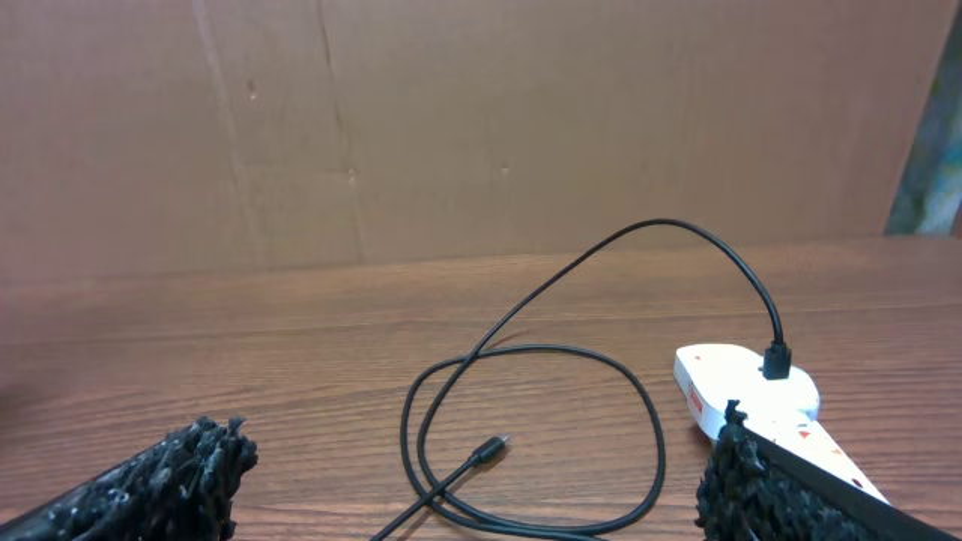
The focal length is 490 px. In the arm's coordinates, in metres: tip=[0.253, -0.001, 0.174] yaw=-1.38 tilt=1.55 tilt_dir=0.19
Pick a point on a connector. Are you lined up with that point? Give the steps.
Connector: at (776, 367)
Going straight down, the gripper lands: below the picture
Gap right in the picture ≈ 0.169 m
Gap up in the picture ≈ 0.162 m
Picture right, in the arm's axes = (cos(yaw), sin(yaw)) = (cos(-1.38), sin(-1.38)) = (0.190, -0.982)
Picture up, in the arm's axes = (-sin(yaw), cos(yaw)) = (0.982, 0.190)
Move = gap right · picture right + gap up · picture up = 0.169 · (0.190, -0.982) + 0.162 · (0.982, 0.190) = (0.191, -0.135) m
Target = tip + move = (0.253, -0.001) + (0.191, -0.135) = (0.444, -0.136) m
Length of the move = √(0.191² + (-0.135)²) = 0.234 m
Lined up (within 0.02 m)? 0.234 ≥ 0.02, so no
